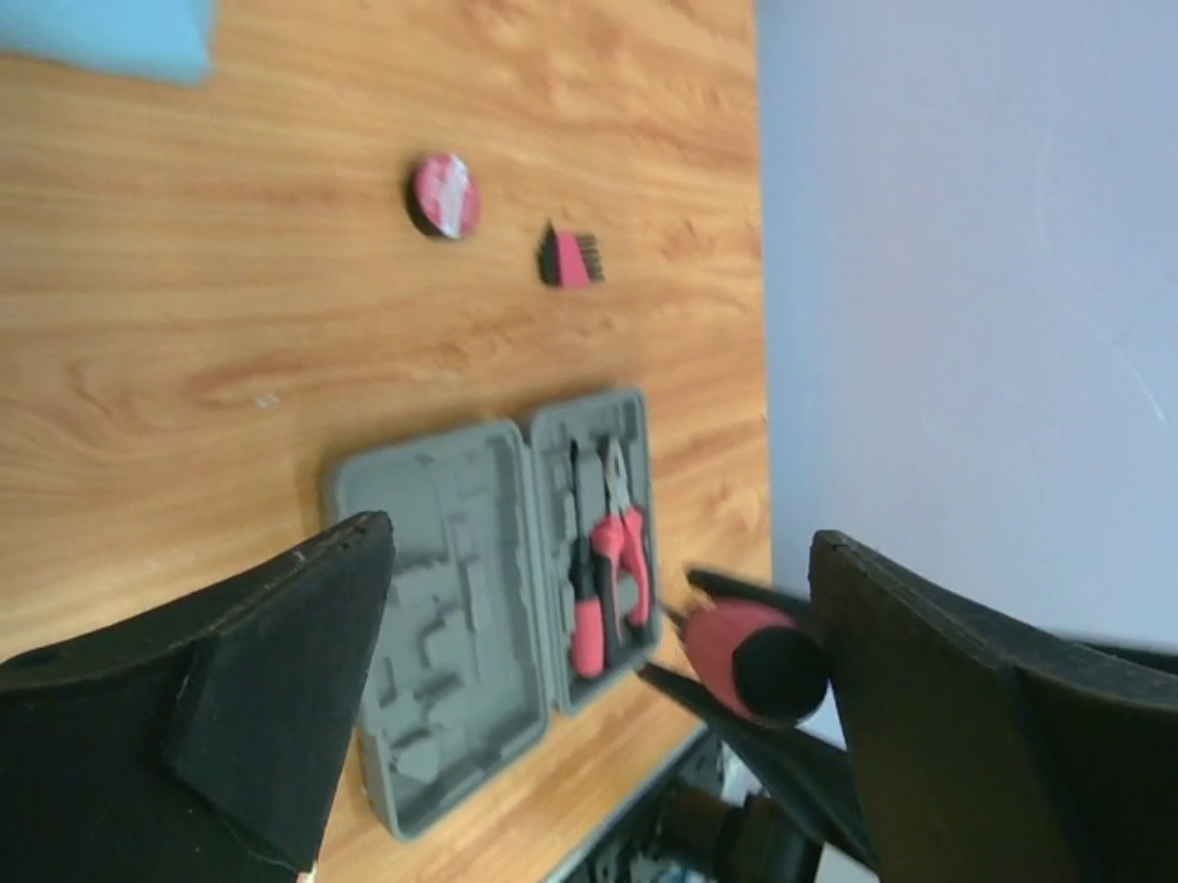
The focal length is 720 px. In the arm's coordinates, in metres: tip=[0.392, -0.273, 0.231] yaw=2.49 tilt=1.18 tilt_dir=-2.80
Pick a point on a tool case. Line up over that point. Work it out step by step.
Tool case: pixel (472, 663)
Going straight down, the gripper lands at: (159, 490)
Offset right in the picture: about 0.167 m
Offset up in the picture: about -0.102 m
Picture right, in the arm's axes = (cos(yaw), sin(yaw)) = (cos(2.49), sin(2.49)) = (-0.795, 0.606)
Picture up, in the arm's axes = (-sin(yaw), cos(yaw)) = (-0.606, -0.795)
Move = offset right * picture right + offset up * picture up = 0.167 * (-0.795, 0.606) + (-0.102) * (-0.606, -0.795) = (-0.071, 0.182) m
New position = tip + move = (0.392, -0.273) + (-0.071, 0.182) = (0.321, -0.091) m
Length of the move = sqrt((-0.071)^2 + 0.182^2) = 0.195 m
Already lined up (within 0.02 m)? 0.195 >= 0.02, so no
